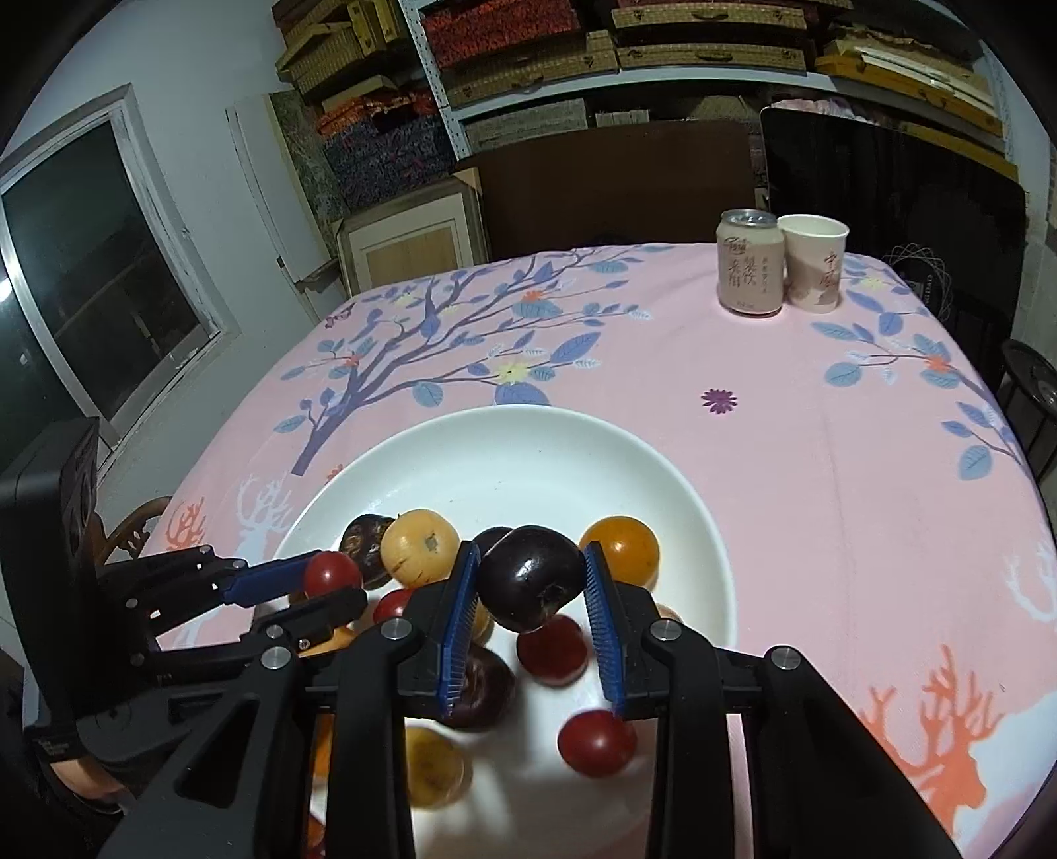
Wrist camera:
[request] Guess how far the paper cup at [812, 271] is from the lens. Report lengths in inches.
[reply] Estimated at 10.9 inches.
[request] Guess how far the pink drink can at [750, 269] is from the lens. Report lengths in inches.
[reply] Estimated at 11.5 inches.
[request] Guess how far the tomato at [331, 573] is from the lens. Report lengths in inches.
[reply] Estimated at 6.6 inches.
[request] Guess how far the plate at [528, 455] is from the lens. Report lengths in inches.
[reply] Estimated at 9.8 inches.
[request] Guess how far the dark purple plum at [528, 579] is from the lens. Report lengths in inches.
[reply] Estimated at 4.2 inches.
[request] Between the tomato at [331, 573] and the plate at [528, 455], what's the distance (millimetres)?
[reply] It comes to 134 millimetres.
